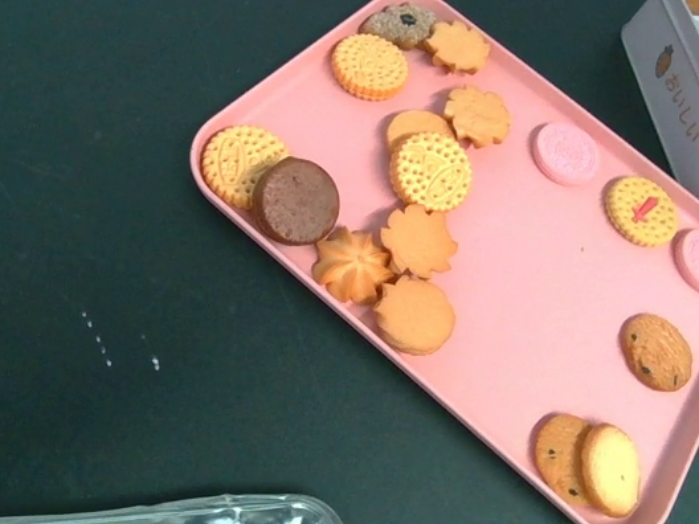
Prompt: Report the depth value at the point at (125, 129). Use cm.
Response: Its depth is about 31.1 centimetres.

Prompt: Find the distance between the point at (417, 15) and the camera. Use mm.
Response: Approximately 376 millimetres.

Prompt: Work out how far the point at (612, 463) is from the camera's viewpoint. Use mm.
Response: Looks like 277 millimetres.

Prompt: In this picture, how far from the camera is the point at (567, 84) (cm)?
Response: 39.6 centimetres from the camera.

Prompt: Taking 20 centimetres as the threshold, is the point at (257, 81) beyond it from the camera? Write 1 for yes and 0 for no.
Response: 1

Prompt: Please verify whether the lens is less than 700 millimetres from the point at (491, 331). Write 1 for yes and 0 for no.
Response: 1

